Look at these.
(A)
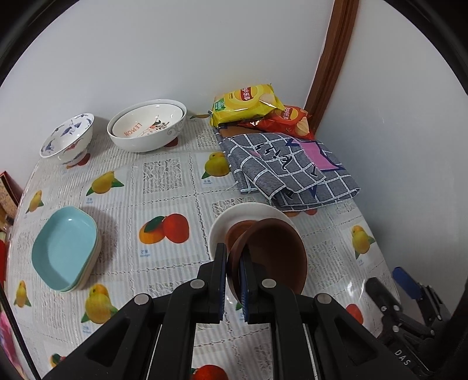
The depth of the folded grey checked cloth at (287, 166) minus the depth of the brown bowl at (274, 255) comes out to 21.6 centimetres.
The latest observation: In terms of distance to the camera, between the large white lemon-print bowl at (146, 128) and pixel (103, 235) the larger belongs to the large white lemon-print bowl at (146, 128).
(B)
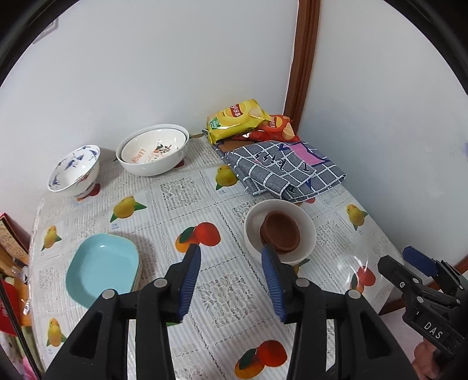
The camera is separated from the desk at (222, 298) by 25.6 centimetres.
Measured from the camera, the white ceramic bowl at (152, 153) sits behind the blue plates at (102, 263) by 21.1 centimetres.
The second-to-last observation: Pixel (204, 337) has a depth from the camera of 19.0 centimetres.
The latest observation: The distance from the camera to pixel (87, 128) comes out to 36.1 centimetres.
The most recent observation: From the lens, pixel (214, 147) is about 50.7 centimetres away.
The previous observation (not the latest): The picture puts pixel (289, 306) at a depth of 6.0 centimetres.
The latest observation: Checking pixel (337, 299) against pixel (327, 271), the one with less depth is pixel (337, 299).
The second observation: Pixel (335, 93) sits 44.9 centimetres from the camera.
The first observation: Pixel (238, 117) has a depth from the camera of 40.5 centimetres.
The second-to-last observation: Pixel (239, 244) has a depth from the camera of 10.9 centimetres.
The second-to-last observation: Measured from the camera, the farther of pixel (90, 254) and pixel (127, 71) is pixel (127, 71).
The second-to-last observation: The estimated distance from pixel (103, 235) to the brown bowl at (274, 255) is 27.7 centimetres.
